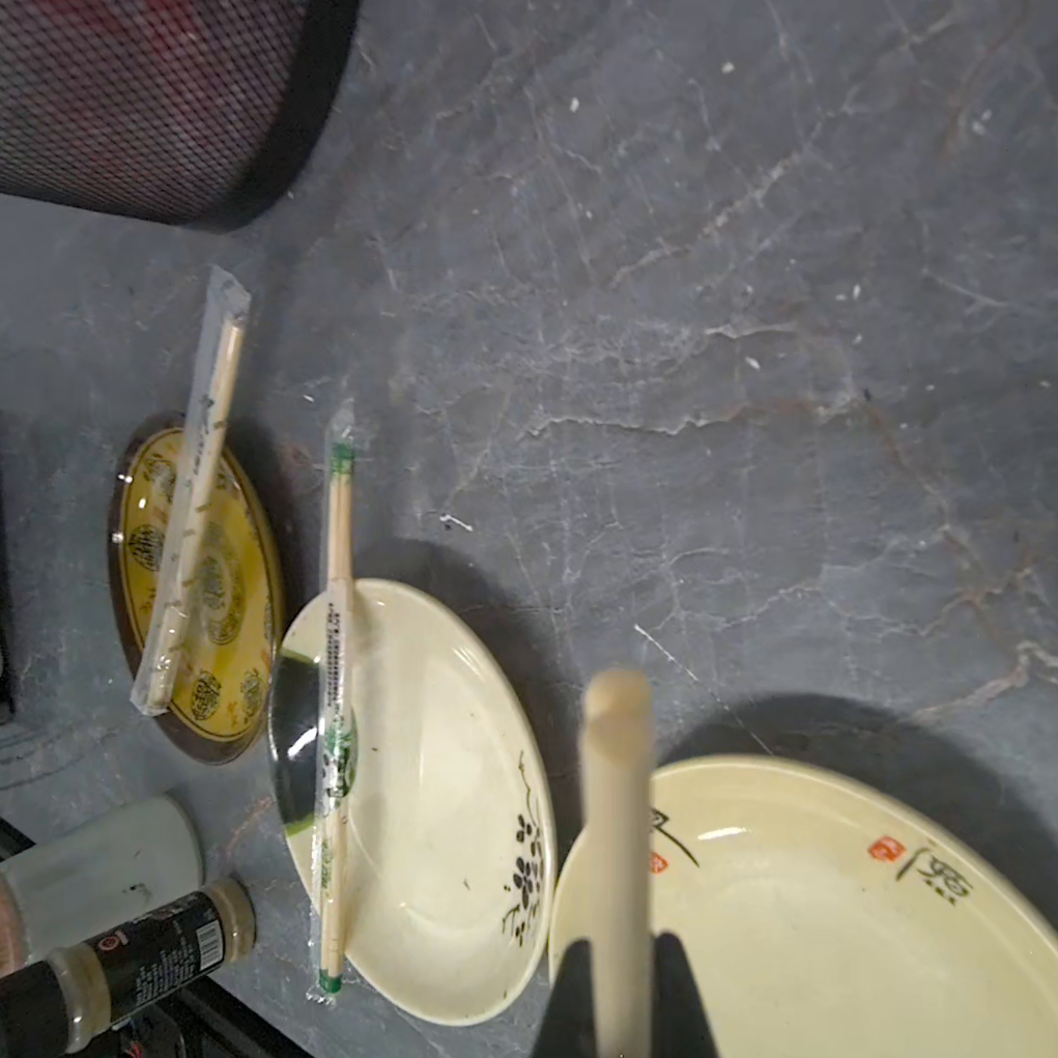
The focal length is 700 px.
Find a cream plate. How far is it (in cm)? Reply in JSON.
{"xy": [449, 804], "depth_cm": 25.2}
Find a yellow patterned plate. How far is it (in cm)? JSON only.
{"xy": [215, 718], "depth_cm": 33.5}
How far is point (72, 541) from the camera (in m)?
0.43
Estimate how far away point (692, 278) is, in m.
0.18
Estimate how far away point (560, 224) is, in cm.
20.1
